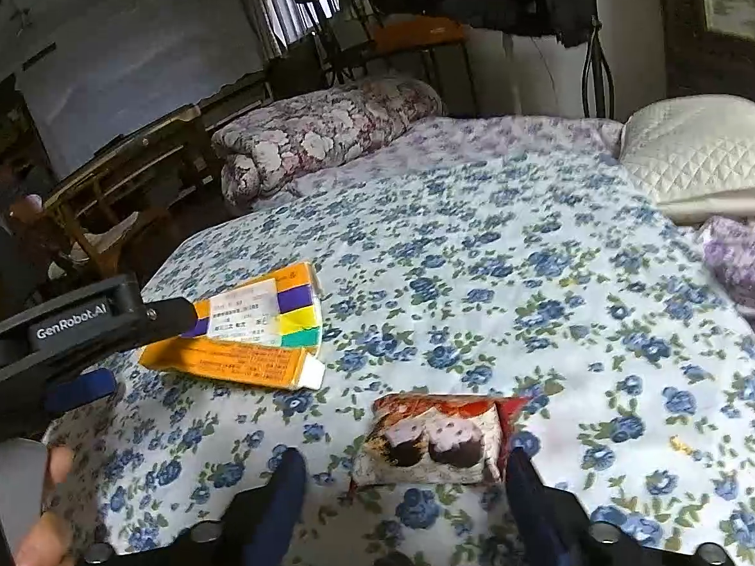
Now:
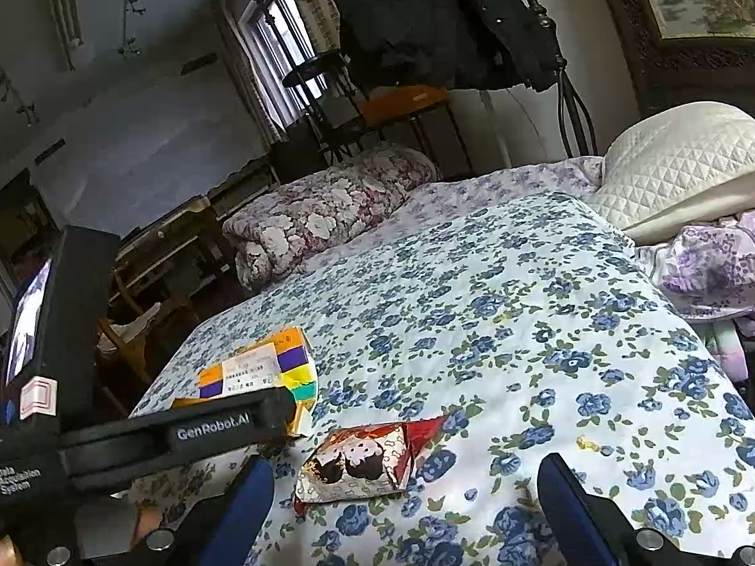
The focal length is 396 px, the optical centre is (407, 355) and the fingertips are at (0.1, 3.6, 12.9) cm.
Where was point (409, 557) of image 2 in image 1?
[495, 560]
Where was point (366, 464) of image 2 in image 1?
[460, 451]
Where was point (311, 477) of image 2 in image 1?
[375, 457]
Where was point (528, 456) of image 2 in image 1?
[623, 451]
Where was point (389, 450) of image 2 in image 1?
[488, 436]
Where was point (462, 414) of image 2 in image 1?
[540, 389]
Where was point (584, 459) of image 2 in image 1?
[677, 461]
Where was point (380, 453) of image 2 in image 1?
[479, 439]
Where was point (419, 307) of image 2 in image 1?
[465, 251]
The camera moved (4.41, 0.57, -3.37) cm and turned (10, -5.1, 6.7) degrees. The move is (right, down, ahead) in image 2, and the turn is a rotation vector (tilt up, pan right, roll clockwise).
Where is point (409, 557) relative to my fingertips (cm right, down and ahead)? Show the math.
Same point in image 1: (495, 560)
Lens distortion: too large to triangulate
Depth ~ 12.8 cm
Right of the camera ~ 0.1 cm
Down from the camera ~ 7.2 cm
From the fingertips = (right, down, depth) - fingertips = (0.1, 7.2, 12.8) - (0.1, 3.6, 12.9) = (0.0, 3.6, -0.1) cm
Between the fingers? no
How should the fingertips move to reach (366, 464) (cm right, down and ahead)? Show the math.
Same point in image 1: (460, 451)
Lens distortion: small
Corrected for the turn = (460, 451) rotated by (-10, 5.1, -6.7) degrees = (517, 521)
Shift in x = 517 - 366 = 151 px
Pixels from centre = 517 - 407 = 110 px
Depth = (focal length * move right - pixels from centre * move ahead) / shift = (396 * 4.41 - 110 * (-3.37)) / 151 = (1746.36 - (-370.7)) / 151 = 2117.06 / 151 = 14.0 cm
Right of the camera ~ -1.5 cm
Down from the camera ~ 4.0 cm
From the fingertips = (right, down, depth) - fingertips = (-1.5, 4.0, 14.0) - (0.1, 3.6, 12.9) = (-1.6, 0.4, 1.1) cm
Between the fingers? maybe
